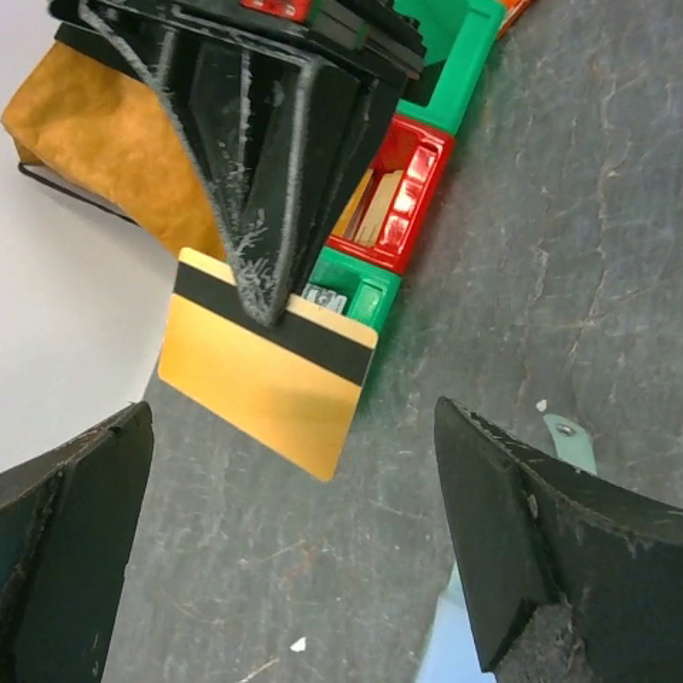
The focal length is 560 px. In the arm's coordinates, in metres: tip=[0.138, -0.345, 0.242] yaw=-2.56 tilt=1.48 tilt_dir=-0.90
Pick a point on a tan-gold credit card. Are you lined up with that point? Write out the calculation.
Tan-gold credit card: pixel (286, 380)
Spot straight below the gripper: (623, 549)
Offset right in the image ≈ -0.020 m
Offset up in the image ≈ 0.025 m
Image right, in the arm's axes = (cos(yaw), sin(yaw)) = (cos(-2.56), sin(-2.56)) = (-0.836, -0.549)
Image up, in the arm's axes = (-sin(yaw), cos(yaw)) = (0.549, -0.836)
Move = offset right * image right + offset up * image up = -0.020 * (-0.836, -0.549) + 0.025 * (0.549, -0.836) = (0.030, -0.010) m
New position = tip + move = (0.138, -0.345) + (0.030, -0.010) = (0.168, -0.355) m
Distance to move = sqrt(0.030^2 + (-0.010)^2) = 0.032 m
Lined up (within 0.02 m)? 0.032 >= 0.02, so no
